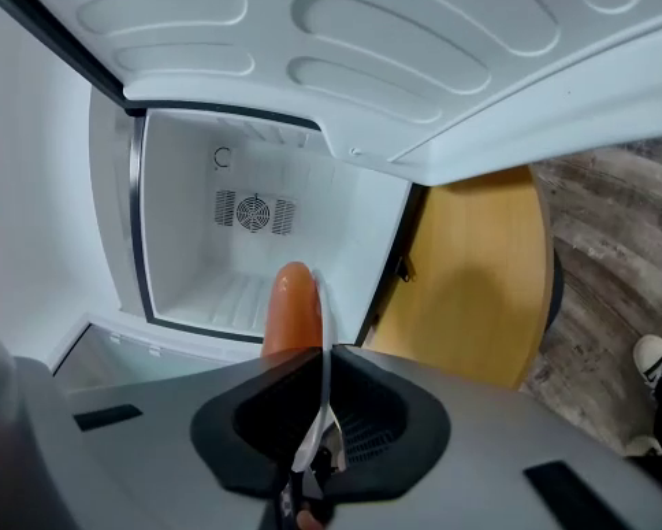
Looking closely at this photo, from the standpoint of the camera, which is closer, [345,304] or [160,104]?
[160,104]

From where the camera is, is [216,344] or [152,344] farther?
[152,344]

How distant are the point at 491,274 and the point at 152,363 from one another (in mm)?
1906

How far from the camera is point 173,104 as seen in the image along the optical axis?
16.0cm

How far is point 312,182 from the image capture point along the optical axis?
0.465 m

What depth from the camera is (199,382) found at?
2.54 inches

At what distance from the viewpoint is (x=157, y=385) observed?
0.057 metres

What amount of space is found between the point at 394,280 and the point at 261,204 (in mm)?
346

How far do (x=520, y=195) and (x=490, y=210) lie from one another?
0.133 feet

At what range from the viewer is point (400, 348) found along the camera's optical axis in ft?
1.151

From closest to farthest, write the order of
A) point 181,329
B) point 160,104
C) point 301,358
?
point 301,358
point 160,104
point 181,329

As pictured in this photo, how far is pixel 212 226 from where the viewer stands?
471mm

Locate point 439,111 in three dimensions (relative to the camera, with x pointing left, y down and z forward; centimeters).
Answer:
(-10.1, -13.9, 14.7)

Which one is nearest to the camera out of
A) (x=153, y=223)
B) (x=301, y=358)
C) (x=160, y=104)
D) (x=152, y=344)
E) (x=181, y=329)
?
(x=301, y=358)

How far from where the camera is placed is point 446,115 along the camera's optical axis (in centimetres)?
14.9

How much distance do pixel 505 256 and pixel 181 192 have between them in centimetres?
52.6

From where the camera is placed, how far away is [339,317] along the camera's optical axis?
497 mm

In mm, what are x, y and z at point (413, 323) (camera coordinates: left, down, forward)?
(-136, 98, 325)

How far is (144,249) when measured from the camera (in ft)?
0.908

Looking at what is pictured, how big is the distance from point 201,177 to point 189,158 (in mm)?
75

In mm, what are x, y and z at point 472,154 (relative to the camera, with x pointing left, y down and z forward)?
(-132, -100, 153)

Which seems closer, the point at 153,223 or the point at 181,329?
the point at 153,223

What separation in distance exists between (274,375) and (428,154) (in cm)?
24.0
